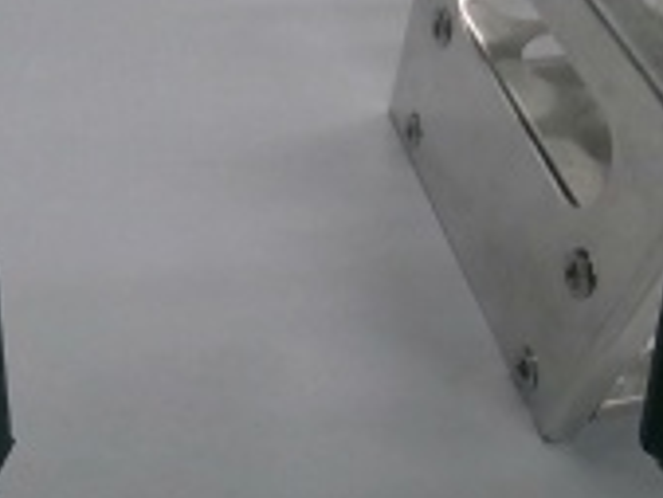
Relative to the spot at pixel column 602, row 237, the spot at pixel column 33, row 64 is further back by 8.5 centimeters.
Between the spot at pixel column 33, row 64 and the spot at pixel column 111, row 394, the distance is 11.0 centimeters.
Relative to the camera, the spot at pixel column 296, row 88 sits at a depth of 23.6 centimeters.
Of the spot at pixel column 441, row 56 and the spot at pixel column 100, row 56, the camera is closer to the spot at pixel column 441, row 56.
The distance from the camera to the spot at pixel column 413, row 362 is 18.0 centimeters.
